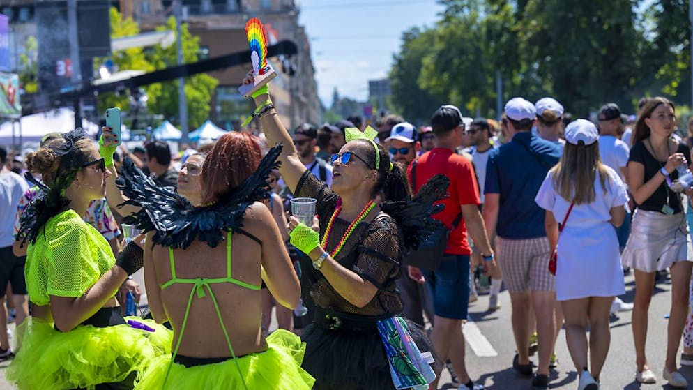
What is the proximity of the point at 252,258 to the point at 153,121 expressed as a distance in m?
37.2

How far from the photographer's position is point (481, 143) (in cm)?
1052

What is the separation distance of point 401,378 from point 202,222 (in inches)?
50.7

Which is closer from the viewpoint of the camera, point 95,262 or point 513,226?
point 95,262

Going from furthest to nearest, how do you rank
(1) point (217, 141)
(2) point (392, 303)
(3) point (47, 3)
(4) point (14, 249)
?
1. (3) point (47, 3)
2. (4) point (14, 249)
3. (2) point (392, 303)
4. (1) point (217, 141)

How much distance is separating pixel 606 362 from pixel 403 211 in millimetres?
3822

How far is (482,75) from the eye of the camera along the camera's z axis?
54250mm

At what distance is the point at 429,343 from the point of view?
404 centimetres

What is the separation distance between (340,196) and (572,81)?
3097 cm

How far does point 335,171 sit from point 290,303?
0.89 metres

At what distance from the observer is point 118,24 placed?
141 feet

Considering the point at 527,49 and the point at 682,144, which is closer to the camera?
the point at 682,144

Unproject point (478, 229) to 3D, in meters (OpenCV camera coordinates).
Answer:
(0.97, 0.25, 6.09)

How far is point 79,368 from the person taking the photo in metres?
3.75

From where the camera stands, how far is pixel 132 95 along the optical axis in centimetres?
2245

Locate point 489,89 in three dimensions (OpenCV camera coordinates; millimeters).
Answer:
(9364, -6881, 53969)

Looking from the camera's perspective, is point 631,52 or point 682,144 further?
point 631,52

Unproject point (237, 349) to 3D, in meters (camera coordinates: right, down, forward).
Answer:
(-0.42, 0.60, 3.21)

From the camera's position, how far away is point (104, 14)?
23.4m

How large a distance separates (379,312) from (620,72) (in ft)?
97.3

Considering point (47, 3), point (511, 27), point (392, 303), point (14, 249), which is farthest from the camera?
point (511, 27)

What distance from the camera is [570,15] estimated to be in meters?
32.3

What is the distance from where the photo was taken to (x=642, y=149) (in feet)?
20.7
